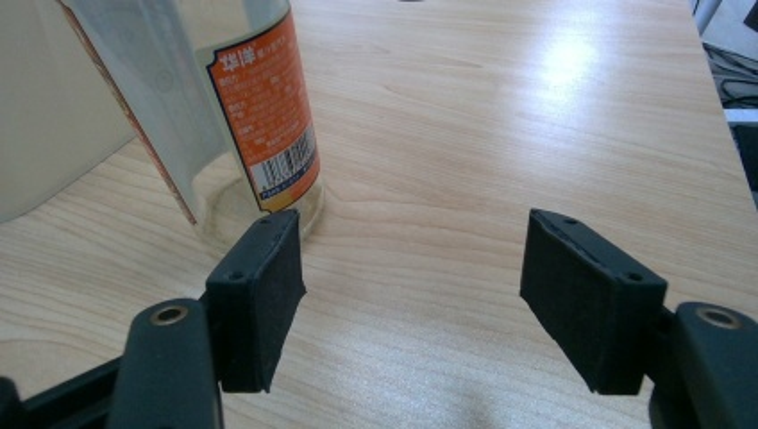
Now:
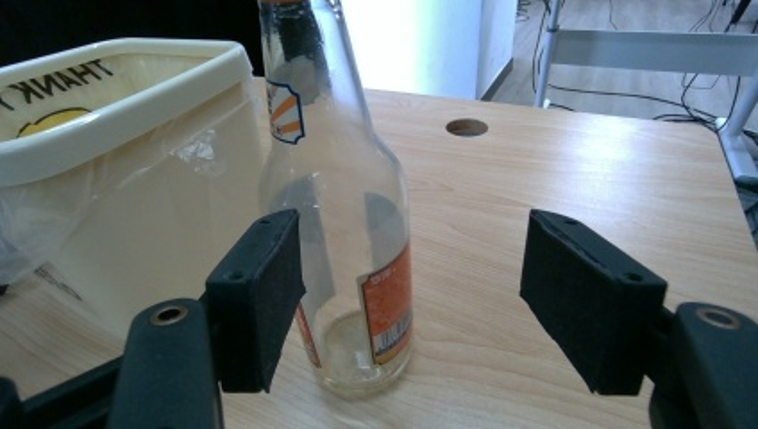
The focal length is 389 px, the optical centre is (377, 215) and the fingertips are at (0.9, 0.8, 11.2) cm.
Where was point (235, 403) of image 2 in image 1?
[99, 280]
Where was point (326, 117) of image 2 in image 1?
out of view
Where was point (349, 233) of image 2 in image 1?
out of view
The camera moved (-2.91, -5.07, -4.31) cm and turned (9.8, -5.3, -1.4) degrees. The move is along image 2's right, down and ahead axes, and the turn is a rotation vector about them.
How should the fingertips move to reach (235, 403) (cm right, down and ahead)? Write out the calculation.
Match in image 1: (99, 280)
Lens distortion: small
Without the rotation = (99, 280) rotated by (-9.8, 5.3, 1.4) degrees = (138, 339)
Shift in x = 138 - 235 = -97 px
Pixels from centre = 138 - 377 = -239 px
Depth = (focal length * move right - pixels from centre * move ahead) / shift = (389 * (-2.91) - (-239) * (-4.31)) / (-97) = (-1131.99 - 1030.09) / (-97) = -2162.08 / (-97) = 22.3 cm
Right of the camera = (x - centre x) * depth / focal length = (235 - 377) * 22.3 / 389 = -8.1 cm
Down from the camera = (y - centre y) * depth / focal length = (403 - 215) * 22.3 / 389 = 10.8 cm
From the fingertips = (right, down, depth) - fingertips = (-8.1, 10.8, 22.3) - (0.9, 0.8, 11.2) = (-9.0, 10.0, 11.1) cm
Between the fingers? no
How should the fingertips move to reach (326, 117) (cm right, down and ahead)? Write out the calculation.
Match in image 1: out of view, so can't triangulate
Estimated depth ≈ 12.9 cm
Right of the camera = (x - centre x) * depth / focal length = (326 - 377) * 12.9 / 389 = -1.7 cm
Down from the camera = (y - centre y) * depth / focal length = (117 - 215) * 12.9 / 389 = -3.2 cm
From the fingertips = (right, down, depth) - fingertips = (-1.7, -3.2, 12.9) - (0.9, 0.8, 11.2) = (-2.6, -4.0, 1.7) cm
Between the fingers? no
